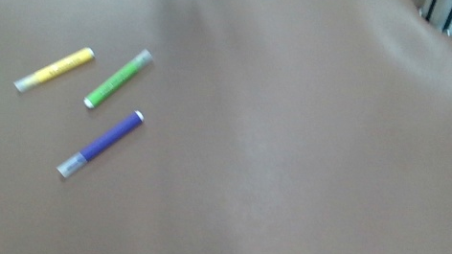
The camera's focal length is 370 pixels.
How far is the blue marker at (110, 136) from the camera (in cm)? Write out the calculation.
Real size ≈ 13.0 cm
Edges: (61, 173), (141, 114)
Apparent size = sqrt((141 - 61)^2 + (173 - 114)^2) = 99 px
Depth = focal length * real size / apparent size = 370 * 13.0 / 99 = 48.6 cm
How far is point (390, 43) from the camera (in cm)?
54.0
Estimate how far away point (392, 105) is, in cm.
47.4
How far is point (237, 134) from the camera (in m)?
0.479
